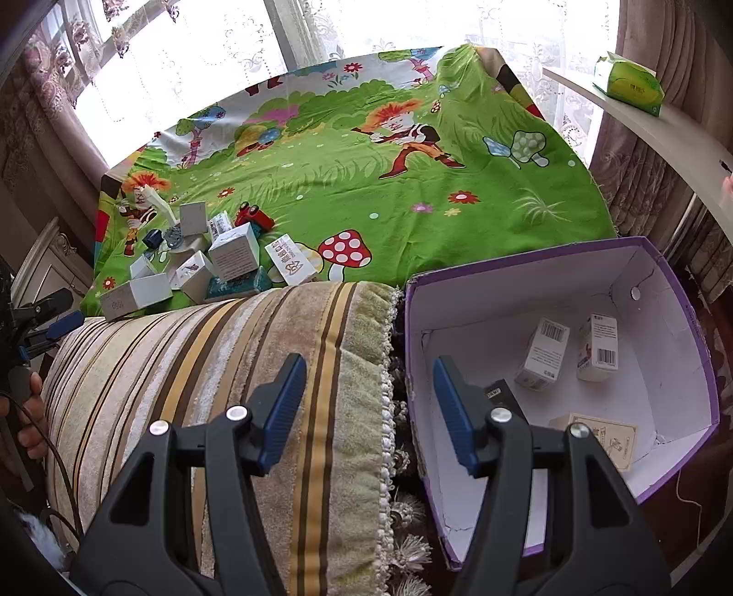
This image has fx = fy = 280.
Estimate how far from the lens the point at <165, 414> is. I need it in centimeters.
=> 11 cm
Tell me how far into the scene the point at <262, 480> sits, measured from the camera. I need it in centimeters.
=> 10 cm
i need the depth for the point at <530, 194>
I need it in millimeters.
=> 267 mm
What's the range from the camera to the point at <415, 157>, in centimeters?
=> 38 cm
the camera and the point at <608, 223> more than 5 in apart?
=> yes
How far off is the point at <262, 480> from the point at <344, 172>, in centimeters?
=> 39 cm
